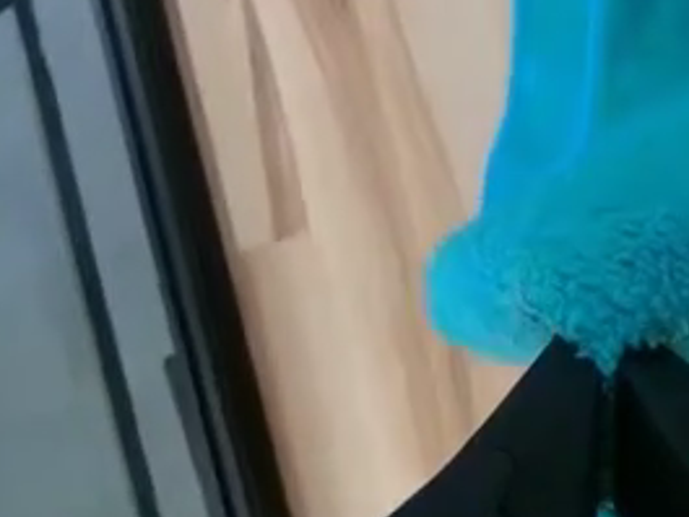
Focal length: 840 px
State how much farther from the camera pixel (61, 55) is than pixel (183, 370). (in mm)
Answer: Approx. 1517 millimeters
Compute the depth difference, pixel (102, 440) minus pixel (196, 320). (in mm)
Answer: Approx. 1582 millimeters
